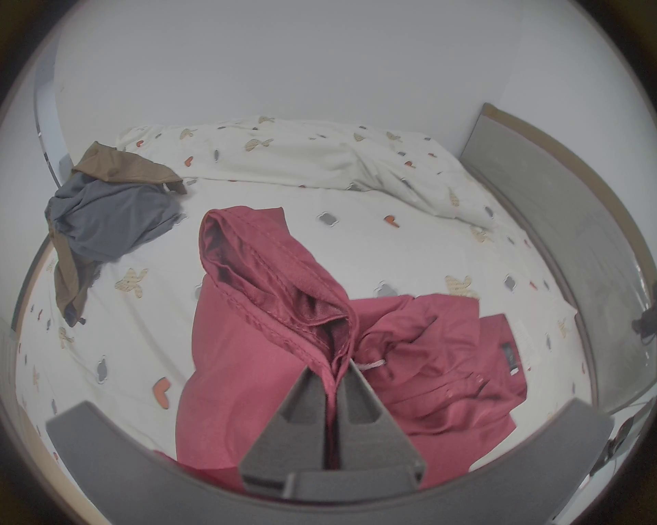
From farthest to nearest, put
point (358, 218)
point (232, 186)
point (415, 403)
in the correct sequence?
point (232, 186) → point (358, 218) → point (415, 403)

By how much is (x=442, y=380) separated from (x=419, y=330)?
0.104 metres

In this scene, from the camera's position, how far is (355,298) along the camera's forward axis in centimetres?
26.4

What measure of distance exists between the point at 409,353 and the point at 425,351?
0.018 metres

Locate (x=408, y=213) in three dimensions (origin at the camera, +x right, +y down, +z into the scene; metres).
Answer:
(0.201, -0.127, 0.414)

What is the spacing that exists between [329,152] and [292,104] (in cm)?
54.4

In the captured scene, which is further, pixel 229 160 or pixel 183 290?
pixel 229 160

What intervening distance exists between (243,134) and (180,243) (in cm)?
43.3

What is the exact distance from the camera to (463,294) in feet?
0.940

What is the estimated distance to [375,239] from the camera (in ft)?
1.132

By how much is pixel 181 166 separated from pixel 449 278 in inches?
33.81

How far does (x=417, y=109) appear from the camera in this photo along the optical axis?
2.192 ft

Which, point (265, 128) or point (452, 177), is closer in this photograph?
point (452, 177)

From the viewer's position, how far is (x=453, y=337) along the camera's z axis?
216 millimetres

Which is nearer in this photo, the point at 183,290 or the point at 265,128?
the point at 183,290

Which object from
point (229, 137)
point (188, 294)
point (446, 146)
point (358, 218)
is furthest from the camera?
point (446, 146)

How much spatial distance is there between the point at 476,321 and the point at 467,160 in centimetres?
110.7

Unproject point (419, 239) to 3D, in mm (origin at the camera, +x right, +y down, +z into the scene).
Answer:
(200, -53, 361)

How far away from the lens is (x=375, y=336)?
17.4 centimetres

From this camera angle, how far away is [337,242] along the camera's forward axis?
329mm

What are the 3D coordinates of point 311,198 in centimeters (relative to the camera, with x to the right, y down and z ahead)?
(-4.0, -15.7, 41.0)

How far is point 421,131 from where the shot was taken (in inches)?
30.06

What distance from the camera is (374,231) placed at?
0.359 metres
